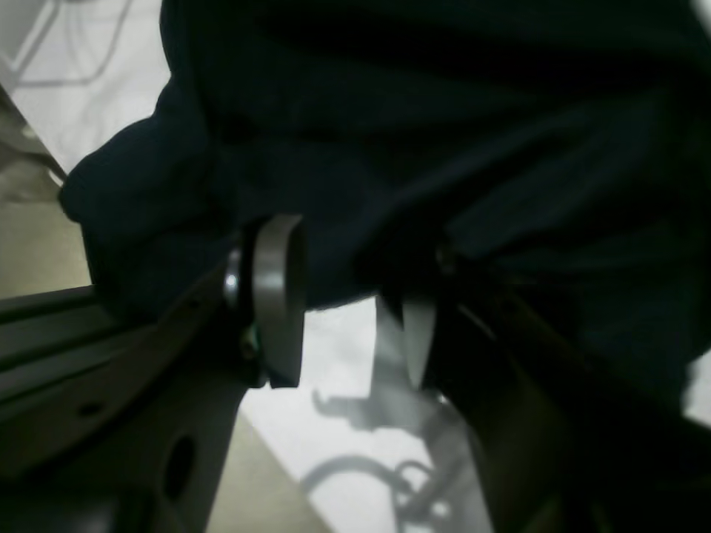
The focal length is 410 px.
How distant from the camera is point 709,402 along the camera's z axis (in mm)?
182

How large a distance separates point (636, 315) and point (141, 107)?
0.293 metres

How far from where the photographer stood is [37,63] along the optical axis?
0.274 meters

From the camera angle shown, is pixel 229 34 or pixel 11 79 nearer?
pixel 229 34

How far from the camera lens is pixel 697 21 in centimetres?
16.1

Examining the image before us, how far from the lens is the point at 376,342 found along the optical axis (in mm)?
230

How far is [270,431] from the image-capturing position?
0.843 ft

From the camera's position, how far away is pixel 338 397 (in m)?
0.241

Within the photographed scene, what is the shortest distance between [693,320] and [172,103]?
254 millimetres

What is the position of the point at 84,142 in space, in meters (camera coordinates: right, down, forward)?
(-0.184, -0.084, 0.271)

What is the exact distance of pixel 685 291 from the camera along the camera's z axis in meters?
0.163

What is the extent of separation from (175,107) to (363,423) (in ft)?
0.655

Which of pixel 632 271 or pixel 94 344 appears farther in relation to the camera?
pixel 94 344

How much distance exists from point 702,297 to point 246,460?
10.23 inches

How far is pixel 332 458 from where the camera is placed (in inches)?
9.72

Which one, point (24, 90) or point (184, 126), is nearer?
point (184, 126)

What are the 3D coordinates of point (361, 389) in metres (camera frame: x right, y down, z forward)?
(0.004, 0.072, 0.236)

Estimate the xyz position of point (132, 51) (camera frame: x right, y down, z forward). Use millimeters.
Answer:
(-141, -136, 253)

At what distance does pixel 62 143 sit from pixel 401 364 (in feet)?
0.892

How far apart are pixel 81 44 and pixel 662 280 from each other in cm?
35.4

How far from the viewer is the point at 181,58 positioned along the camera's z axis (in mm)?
198
